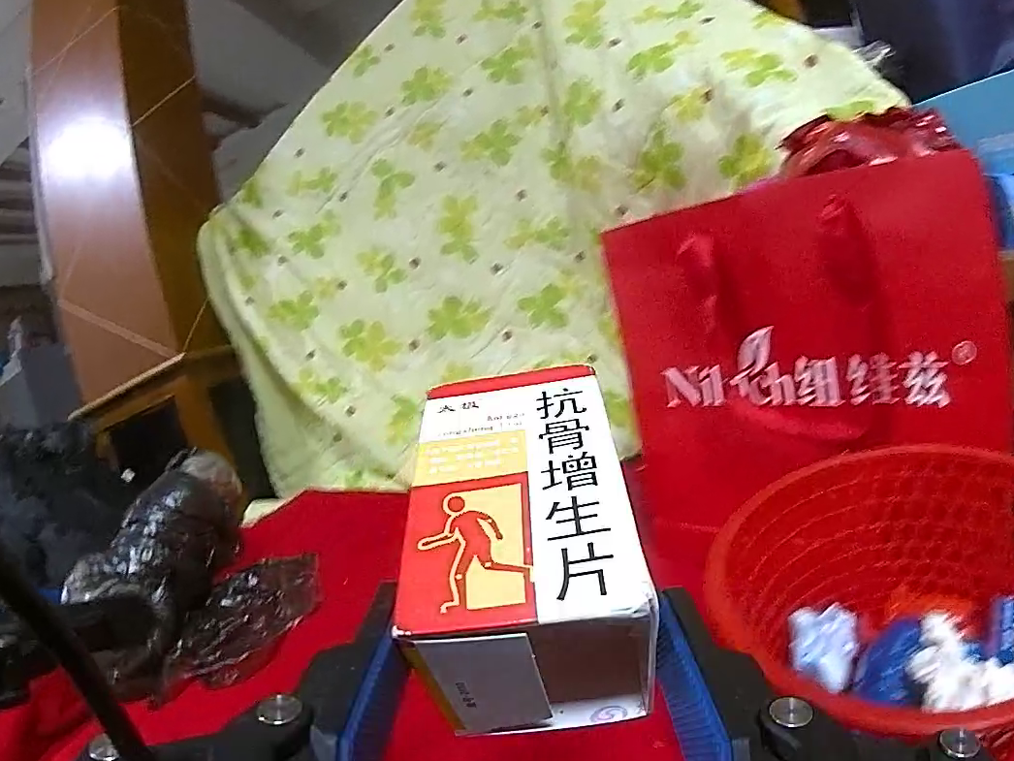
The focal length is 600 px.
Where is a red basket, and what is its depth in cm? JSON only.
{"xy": [934, 522], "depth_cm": 33.6}
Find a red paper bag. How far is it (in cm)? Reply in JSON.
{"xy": [795, 320], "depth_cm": 41.3}
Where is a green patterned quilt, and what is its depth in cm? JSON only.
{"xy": [568, 83], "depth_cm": 93.9}
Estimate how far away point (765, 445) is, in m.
0.47
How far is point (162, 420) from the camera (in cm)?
118.6
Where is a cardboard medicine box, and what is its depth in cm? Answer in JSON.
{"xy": [525, 604], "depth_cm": 10.0}
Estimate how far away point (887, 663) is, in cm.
24.5
